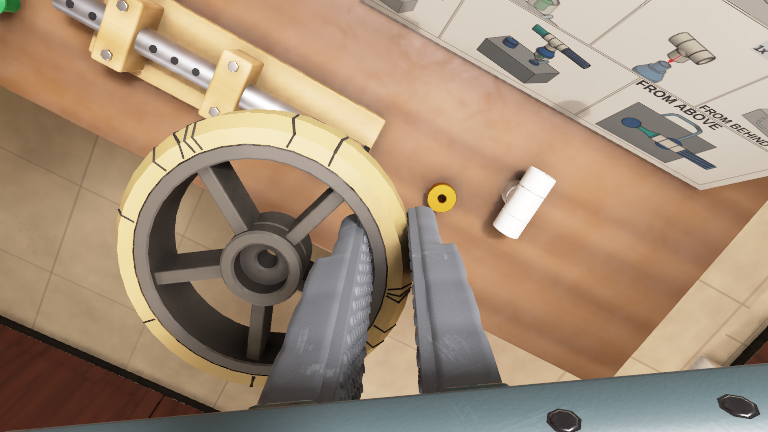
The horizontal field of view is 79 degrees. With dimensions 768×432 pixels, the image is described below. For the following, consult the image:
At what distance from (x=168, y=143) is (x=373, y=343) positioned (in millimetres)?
115

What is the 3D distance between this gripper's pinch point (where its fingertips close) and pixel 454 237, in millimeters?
310

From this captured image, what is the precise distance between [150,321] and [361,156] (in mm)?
115

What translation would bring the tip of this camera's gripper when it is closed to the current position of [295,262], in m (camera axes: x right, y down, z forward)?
(-0.039, 0.010, -0.019)

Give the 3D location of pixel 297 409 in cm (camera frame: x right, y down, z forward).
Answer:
(-1.4, 3.2, 7.6)

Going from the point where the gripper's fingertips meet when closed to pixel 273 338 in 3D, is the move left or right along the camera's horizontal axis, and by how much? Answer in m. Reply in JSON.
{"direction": "left", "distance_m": 0.056}

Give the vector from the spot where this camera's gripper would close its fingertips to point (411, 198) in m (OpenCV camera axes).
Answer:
(0.026, -0.027, 0.288)

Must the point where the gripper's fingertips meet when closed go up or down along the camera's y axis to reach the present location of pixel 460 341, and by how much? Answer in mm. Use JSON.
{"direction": "down", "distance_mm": 20}

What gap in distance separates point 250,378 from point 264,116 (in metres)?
0.12

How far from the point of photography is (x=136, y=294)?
0.640 ft

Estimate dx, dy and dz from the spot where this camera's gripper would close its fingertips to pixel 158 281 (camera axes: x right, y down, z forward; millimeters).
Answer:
(-98, 19, -12)

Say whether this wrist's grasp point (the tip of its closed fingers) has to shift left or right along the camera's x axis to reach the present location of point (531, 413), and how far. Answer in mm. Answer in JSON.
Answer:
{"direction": "right", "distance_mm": 19}

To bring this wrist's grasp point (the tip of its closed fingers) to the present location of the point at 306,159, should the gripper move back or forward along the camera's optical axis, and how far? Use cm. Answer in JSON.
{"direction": "back", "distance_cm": 3.3}

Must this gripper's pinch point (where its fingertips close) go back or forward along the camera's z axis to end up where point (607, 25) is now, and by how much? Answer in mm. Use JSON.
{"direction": "forward", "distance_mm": 126}

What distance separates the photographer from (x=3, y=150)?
1.38 m

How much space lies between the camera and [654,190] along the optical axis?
1.595ft

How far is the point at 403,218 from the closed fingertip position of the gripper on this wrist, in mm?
22

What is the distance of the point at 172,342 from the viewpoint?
0.20 m

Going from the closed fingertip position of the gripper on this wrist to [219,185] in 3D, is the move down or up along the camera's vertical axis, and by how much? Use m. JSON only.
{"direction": "up", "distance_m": 0.021}

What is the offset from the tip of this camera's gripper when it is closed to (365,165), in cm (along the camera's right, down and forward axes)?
(-1.0, -2.8, -2.8)
